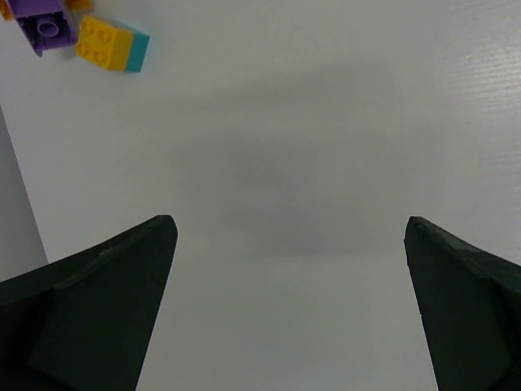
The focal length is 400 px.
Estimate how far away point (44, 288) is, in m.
0.08
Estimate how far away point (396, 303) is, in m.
0.31
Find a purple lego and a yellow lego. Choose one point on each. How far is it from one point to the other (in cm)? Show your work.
Purple lego: pixel (34, 2), depth ≈ 26.9 cm
Yellow lego: pixel (104, 43), depth ≈ 29.0 cm
Offset across the image ≈ 4.4 cm
Depth offset = 29.0 − 26.9 = 2.1 cm
Total distance = √(offset across the image² + depth offset²) = √(4.4² + 2.1²) = 4.9 cm
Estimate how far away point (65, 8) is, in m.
0.28
